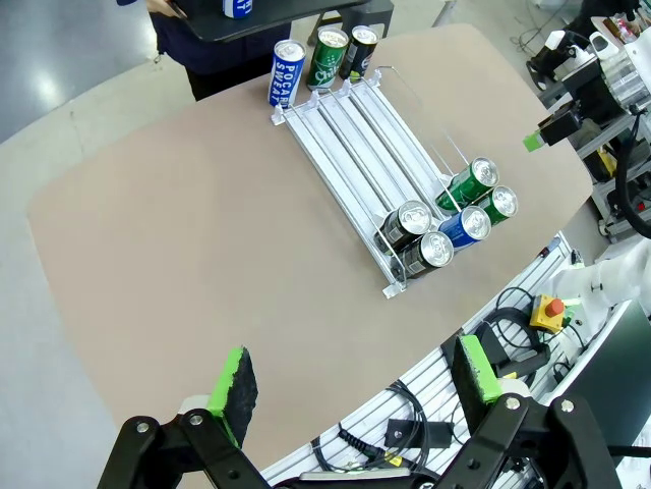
Of the emergency-stop button at (550, 309) and pixel (31, 131), the one sitting further away is pixel (31, 131).
Of pixel (72, 406) and pixel (595, 128), the one sitting further away is pixel (595, 128).
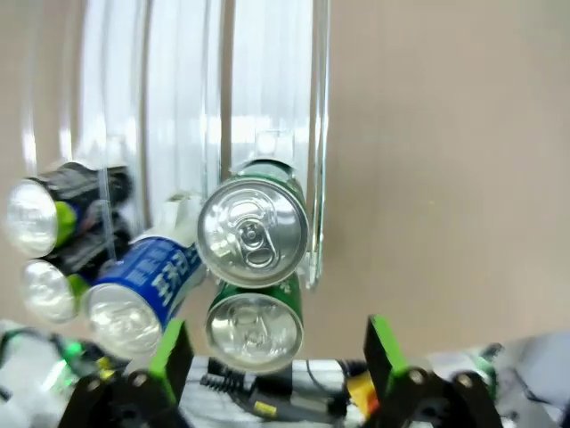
Of pixel (175, 160) and the blue can at (147, 285), the one sitting further away is pixel (175, 160).
Of pixel (207, 237) and pixel (540, 146), the one sitting further away is pixel (540, 146).
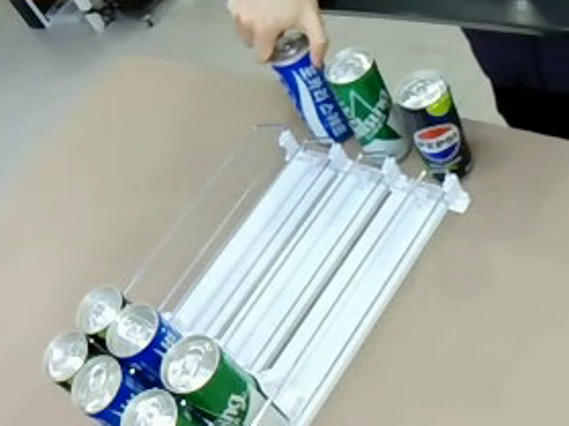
Of pixel (563, 402) and the rack at (300, 288), the one sitting further away is the rack at (300, 288).
Of pixel (461, 98) and pixel (88, 402), the one sitting further away is pixel (461, 98).
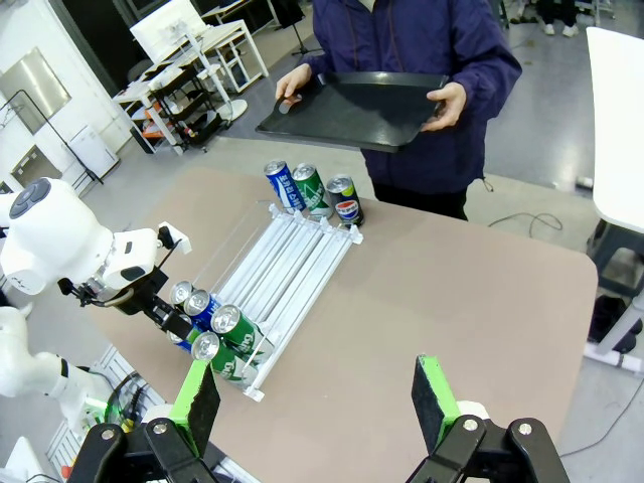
Of the black tray at (362, 106) and pixel (545, 125), the one sitting further away is pixel (545, 125).
Of pixel (454, 341) and pixel (87, 112), the one sitting further away is pixel (87, 112).
